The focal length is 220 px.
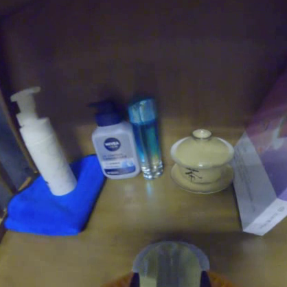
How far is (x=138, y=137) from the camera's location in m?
0.29

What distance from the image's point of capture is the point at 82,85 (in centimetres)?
29.2

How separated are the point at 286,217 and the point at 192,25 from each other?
11.39 inches

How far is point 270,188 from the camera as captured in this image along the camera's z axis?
0.606ft

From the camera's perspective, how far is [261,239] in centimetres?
18.9

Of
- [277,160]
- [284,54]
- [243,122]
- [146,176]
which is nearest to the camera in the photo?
[277,160]

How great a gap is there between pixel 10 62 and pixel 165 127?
0.28m

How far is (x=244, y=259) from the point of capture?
0.17 meters

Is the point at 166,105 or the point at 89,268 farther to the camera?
the point at 166,105

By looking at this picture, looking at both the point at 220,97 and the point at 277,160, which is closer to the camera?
the point at 277,160

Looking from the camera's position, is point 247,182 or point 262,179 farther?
point 247,182

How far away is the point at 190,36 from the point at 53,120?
0.24 metres

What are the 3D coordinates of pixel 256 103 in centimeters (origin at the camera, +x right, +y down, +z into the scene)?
(14.8, -6.9, 26.8)

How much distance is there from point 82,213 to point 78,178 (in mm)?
75

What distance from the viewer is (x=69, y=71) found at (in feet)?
0.92

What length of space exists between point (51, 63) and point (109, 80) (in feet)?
0.31

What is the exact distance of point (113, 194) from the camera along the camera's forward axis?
0.994 ft

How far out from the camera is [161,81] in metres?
0.28

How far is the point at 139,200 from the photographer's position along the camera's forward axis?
284 mm

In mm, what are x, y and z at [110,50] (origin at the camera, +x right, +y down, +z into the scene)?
(-46, -140, 260)

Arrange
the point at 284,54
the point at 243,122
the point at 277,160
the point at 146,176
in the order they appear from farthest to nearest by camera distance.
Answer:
1. the point at 146,176
2. the point at 243,122
3. the point at 284,54
4. the point at 277,160

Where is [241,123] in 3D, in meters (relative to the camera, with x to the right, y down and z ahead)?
(0.135, -0.037, 0.289)

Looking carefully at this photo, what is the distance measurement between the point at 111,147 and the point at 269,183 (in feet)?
0.67
